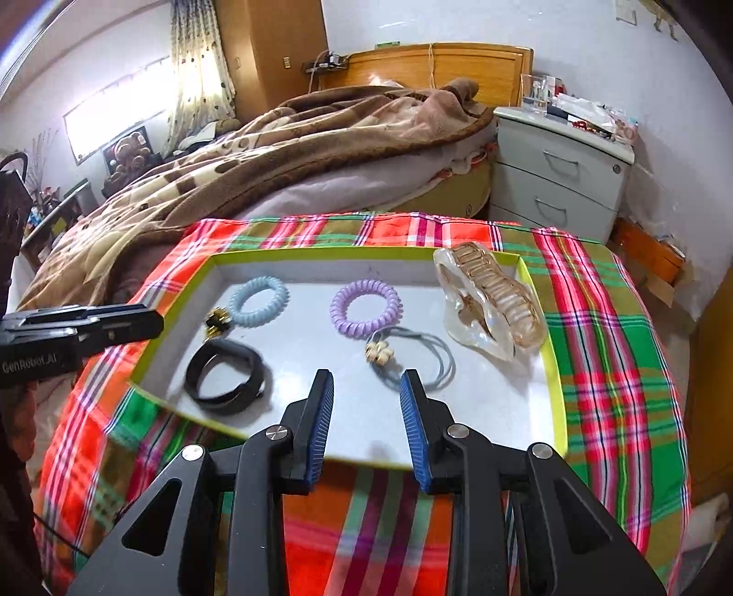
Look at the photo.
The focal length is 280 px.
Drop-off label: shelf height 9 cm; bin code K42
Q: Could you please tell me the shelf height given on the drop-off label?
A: 9 cm
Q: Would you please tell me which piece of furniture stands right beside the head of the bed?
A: A grey-white drawer cabinet
Q: Check which of the tray at column 553, row 383 and the spot at pixel column 143, row 184 is farther from the camera.
A: Of the tray at column 553, row 383 and the spot at pixel column 143, row 184, the one farther from the camera is the spot at pixel column 143, row 184.
Q: Find the depth of the purple coil at column 365, row 308. Use cm.
A: The purple coil at column 365, row 308 is at a depth of 21.0 cm.
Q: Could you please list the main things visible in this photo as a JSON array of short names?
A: ["white tray with yellow-green rim", "blue coil hair tie", "purple coil hair tie", "black band", "grey hair tie with beads", "clear and beige claw clip", "plaid cloth", "bed", "brown blanket", "drawer cabinet", "curtain", "teddy bear", "gripper jaws"]
Q: Find how much deeper the spot at pixel column 358, row 335 is than the spot at pixel column 358, row 493 in this image. Use cm.
A: The range offset of the spot at pixel column 358, row 335 beyond the spot at pixel column 358, row 493 is 6.6 cm.
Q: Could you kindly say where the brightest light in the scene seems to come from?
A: The window at the upper left
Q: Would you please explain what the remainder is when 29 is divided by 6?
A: The remainder is 5, because 6 times 4 is 24 and 29 minus 24 is 5.
Q: How much distance separates the camera from the spot at pixel column 286, row 350? Use cm.
A: Measured from the camera, the spot at pixel column 286, row 350 is 19.2 cm away.
